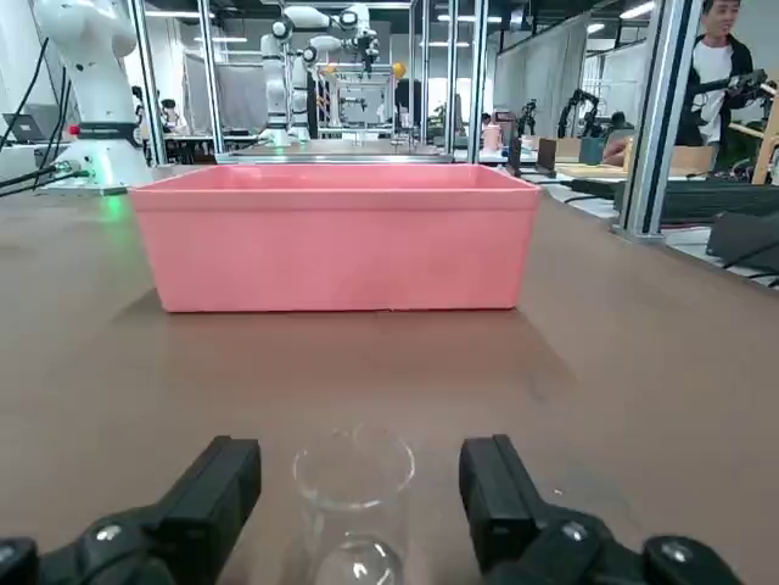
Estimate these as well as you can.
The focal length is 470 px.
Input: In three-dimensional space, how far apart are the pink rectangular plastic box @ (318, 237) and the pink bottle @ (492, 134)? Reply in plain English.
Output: My estimate is 2.576 metres.
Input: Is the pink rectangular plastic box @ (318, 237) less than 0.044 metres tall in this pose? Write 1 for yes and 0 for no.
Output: 0
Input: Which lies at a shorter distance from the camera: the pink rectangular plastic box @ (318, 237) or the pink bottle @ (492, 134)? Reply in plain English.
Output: The nearer one is the pink rectangular plastic box.
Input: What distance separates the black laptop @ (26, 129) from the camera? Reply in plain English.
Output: About 3.509 metres.
